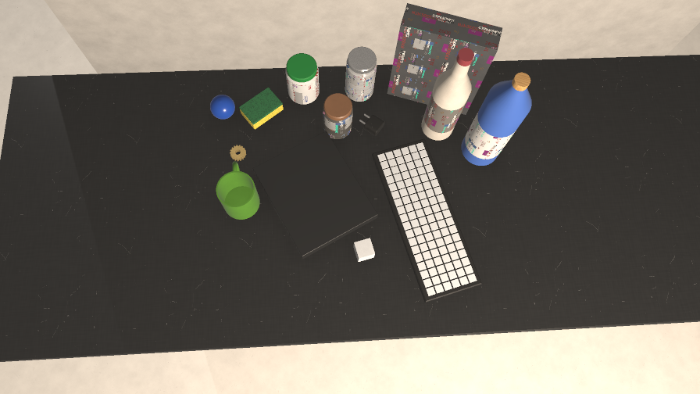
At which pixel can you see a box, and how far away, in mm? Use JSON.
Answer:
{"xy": [438, 51], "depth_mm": 1151}

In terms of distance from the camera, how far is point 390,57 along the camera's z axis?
190.9 centimetres

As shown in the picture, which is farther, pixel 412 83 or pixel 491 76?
pixel 491 76

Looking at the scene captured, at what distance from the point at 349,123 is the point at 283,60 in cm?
72.1

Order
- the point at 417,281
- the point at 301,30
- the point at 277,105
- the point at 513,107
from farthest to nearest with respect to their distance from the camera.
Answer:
the point at 301,30 → the point at 277,105 → the point at 417,281 → the point at 513,107

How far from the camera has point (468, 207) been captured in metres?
1.276

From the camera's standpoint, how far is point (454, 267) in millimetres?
1215

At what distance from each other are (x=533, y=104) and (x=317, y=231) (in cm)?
61.9

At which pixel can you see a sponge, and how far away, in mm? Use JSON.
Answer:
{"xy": [261, 108], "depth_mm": 1304}

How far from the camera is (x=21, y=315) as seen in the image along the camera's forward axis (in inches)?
45.84

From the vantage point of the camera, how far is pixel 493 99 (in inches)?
42.91

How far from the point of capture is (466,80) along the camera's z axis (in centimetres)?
112.1

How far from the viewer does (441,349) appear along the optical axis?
2.005 m

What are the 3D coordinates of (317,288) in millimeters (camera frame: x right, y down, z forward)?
(-70, 195, 1204)

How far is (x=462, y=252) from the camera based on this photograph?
1223 millimetres

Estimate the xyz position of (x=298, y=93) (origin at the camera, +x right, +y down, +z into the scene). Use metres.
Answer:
(-0.118, -0.238, 1.292)

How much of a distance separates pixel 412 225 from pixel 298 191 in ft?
0.858

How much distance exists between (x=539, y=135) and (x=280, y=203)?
636 mm

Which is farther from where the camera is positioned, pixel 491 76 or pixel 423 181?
pixel 491 76

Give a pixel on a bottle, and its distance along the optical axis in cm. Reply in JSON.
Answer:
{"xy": [448, 98], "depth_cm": 114.7}

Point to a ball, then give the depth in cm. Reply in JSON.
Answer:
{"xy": [222, 106], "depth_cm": 127.8}
